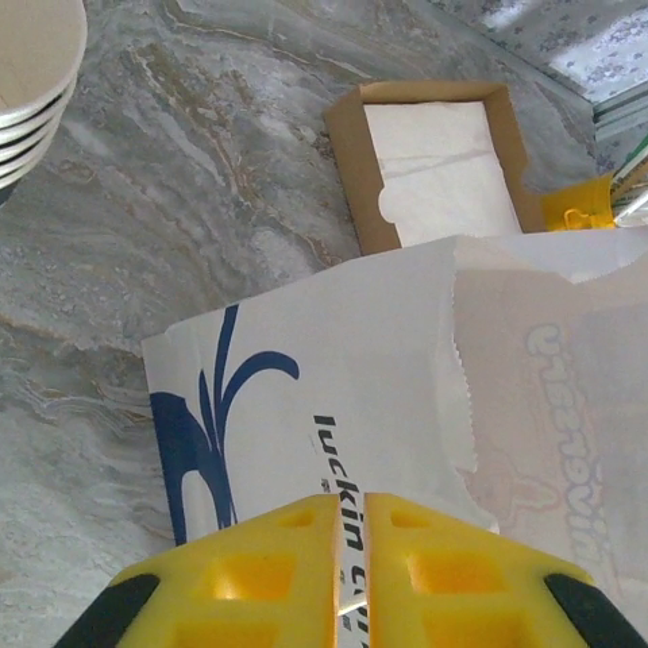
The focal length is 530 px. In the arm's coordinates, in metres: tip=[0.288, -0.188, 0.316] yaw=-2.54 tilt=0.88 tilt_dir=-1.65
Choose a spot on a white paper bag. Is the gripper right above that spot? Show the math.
White paper bag: at (513, 405)
Spot straight below the gripper: (61, 454)
Offset right in the image ~ 0.163 m
Offset up in the image ~ 0.027 m
Image right, in the arm's axes = (cos(yaw), sin(yaw)) = (cos(-2.54), sin(-2.54)) = (-0.824, -0.566)
Image up, in the arm's axes = (-sin(yaw), cos(yaw)) = (0.566, -0.824)
Move = offset right * image right + offset up * image up = 0.163 * (-0.824, -0.566) + 0.027 * (0.566, -0.824) = (-0.119, -0.115) m
Target = tip + move = (0.288, -0.188) + (-0.119, -0.115) = (0.169, -0.303) m
Length of the move = sqrt((-0.119)**2 + (-0.115)**2) = 0.165 m
Lined up (within 0.02 m)? 0.165 >= 0.02, so no
